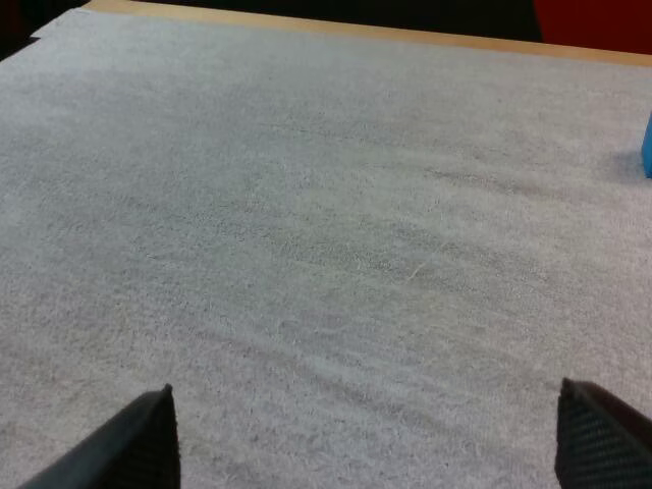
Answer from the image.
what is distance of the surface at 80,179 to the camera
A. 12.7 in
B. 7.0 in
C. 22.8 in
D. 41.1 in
C
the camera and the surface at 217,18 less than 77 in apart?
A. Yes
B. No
A
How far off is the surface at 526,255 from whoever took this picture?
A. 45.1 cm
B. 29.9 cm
A
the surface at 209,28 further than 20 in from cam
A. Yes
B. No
A
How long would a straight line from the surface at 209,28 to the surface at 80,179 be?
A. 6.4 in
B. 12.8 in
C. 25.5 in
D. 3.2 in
B
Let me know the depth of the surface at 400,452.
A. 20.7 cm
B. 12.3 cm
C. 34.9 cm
C
